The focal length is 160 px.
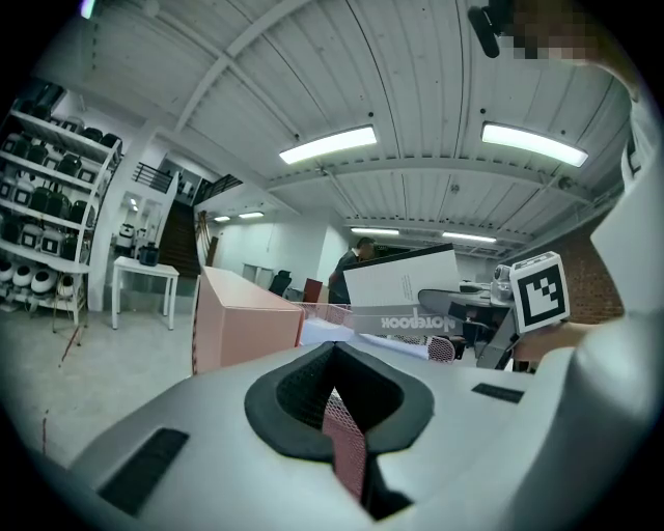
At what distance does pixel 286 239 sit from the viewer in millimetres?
4041

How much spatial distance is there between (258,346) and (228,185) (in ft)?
18.215

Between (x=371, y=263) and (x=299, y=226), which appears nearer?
(x=371, y=263)

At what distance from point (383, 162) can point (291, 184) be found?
166.4cm

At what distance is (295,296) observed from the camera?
3284 millimetres

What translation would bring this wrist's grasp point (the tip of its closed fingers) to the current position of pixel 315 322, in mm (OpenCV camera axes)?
(-51, 86, 258)

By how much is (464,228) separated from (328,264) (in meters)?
3.352

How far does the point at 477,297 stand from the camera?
0.147 meters

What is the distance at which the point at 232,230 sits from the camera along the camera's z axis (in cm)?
502.4

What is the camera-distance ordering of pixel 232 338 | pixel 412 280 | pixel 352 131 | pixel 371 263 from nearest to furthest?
pixel 232 338 < pixel 412 280 < pixel 371 263 < pixel 352 131

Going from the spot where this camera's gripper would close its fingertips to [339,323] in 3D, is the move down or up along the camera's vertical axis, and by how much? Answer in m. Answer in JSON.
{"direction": "down", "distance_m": 0.096}

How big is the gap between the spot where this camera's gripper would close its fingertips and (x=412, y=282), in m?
0.169

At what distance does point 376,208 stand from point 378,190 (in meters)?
0.744

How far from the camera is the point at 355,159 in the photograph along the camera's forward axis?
203.5 cm

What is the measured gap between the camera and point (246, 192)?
355.5 cm

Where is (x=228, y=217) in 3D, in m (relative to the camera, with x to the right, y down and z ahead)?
(-3.701, -1.696, 4.808)

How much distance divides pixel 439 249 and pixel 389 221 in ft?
12.611

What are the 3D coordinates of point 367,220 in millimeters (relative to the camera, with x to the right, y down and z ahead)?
(889, -1169, 3941)

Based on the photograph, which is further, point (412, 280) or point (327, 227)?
point (327, 227)

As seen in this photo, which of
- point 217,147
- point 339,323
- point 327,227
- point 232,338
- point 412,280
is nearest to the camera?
point 232,338

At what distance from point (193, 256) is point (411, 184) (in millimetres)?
5726

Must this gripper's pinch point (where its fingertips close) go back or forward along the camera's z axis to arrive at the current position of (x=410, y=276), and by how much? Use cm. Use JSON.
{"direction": "forward", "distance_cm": 12.1}

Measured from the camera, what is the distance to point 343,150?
1.917 metres

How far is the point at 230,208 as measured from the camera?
4.504m

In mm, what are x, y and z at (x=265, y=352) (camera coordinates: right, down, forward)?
(-49, 62, 98)

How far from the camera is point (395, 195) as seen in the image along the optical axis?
2.717 metres

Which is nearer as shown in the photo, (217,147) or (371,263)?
(371,263)
